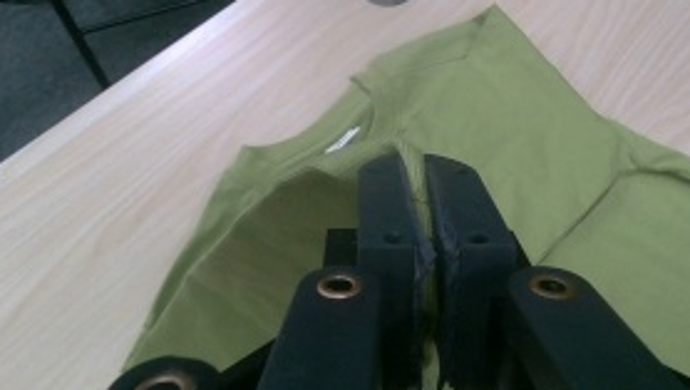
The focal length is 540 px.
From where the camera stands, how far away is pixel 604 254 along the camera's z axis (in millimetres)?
355

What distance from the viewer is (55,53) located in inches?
49.47

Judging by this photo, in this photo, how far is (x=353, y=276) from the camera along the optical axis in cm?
7.5

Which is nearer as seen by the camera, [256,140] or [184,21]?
[256,140]

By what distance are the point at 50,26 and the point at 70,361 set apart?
1.211 metres

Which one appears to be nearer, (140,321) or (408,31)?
(140,321)

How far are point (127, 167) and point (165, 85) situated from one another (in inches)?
3.00

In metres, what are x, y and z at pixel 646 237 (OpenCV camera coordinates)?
(0.205, 0.028, 0.360)

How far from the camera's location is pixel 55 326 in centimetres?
34.7

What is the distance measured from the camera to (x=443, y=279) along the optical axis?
8.3 centimetres

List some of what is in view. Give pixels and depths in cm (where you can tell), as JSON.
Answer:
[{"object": "collar", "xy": [356, 122], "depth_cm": 39.3}, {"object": "sleeve", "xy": [256, 242]}]

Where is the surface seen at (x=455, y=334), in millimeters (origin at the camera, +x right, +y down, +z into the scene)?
(17, 21, 82)

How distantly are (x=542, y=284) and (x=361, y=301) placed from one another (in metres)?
0.025

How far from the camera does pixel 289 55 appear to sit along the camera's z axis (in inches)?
17.24

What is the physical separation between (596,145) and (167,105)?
324mm

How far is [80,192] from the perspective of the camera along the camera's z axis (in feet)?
1.274

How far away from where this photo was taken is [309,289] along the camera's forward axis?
0.072 metres
